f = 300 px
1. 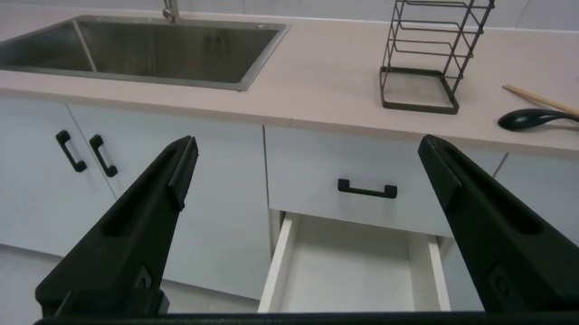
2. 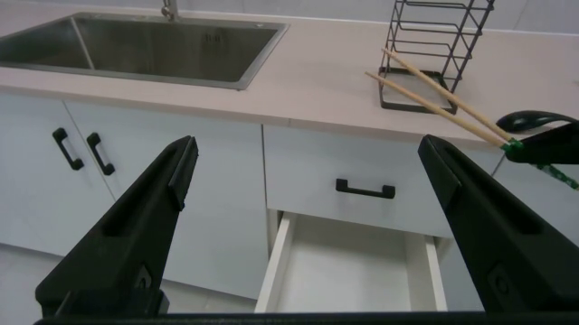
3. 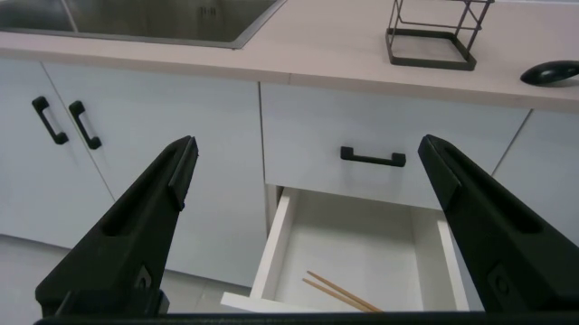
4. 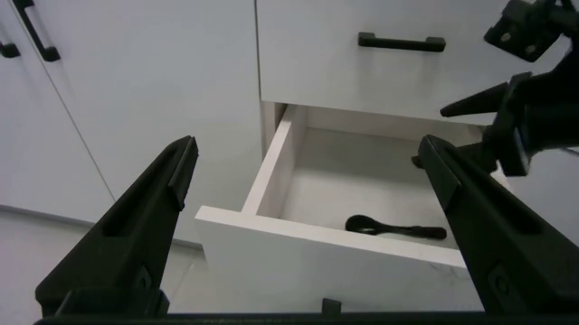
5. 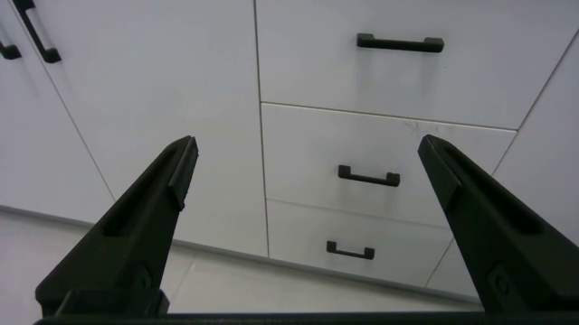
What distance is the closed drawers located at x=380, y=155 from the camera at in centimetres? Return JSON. {"value_cm": 48.4}
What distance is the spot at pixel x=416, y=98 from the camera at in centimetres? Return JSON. {"value_cm": 41.6}
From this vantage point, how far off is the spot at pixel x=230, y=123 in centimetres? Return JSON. {"value_cm": 49.9}
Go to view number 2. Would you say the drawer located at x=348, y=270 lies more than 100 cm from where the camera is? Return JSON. {"value": false}
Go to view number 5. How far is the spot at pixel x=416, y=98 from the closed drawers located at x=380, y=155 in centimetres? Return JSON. {"value_cm": 10.7}
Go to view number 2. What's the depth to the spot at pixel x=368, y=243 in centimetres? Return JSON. {"value_cm": 75.9}
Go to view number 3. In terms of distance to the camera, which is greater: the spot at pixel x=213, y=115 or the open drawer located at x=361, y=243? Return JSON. {"value": "open drawer located at x=361, y=243"}
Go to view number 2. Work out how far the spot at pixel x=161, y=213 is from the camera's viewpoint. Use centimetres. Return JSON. {"value_cm": 9.6}
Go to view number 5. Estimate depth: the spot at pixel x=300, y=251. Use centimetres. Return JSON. {"value_cm": 68.0}
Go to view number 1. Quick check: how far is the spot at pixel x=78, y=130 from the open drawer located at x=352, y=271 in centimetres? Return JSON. {"value_cm": 67.0}
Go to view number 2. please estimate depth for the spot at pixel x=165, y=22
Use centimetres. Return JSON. {"value_cm": 86.1}
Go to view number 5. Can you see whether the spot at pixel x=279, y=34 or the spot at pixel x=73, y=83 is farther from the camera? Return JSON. {"value": "spot at pixel x=73, y=83"}
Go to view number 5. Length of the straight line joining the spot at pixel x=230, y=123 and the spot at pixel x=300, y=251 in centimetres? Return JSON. {"value_cm": 34.3}
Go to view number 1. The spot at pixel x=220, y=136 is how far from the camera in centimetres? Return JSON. {"value_cm": 52.7}
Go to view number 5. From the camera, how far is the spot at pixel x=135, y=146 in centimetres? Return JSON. {"value_cm": 57.6}
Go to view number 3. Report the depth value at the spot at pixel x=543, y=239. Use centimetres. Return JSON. {"value_cm": 7.7}
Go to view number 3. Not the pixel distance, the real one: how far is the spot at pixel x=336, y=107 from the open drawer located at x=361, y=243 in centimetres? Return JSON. {"value_cm": 36.6}
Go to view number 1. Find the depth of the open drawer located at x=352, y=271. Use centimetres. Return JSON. {"value_cm": 71.0}
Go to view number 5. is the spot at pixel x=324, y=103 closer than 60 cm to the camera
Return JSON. {"value": true}
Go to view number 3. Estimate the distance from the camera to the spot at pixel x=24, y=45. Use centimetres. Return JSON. {"value_cm": 49.4}
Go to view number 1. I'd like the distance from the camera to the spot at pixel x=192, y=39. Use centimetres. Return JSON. {"value_cm": 87.4}
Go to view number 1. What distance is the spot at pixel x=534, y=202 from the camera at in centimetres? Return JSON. {"value_cm": 49.0}
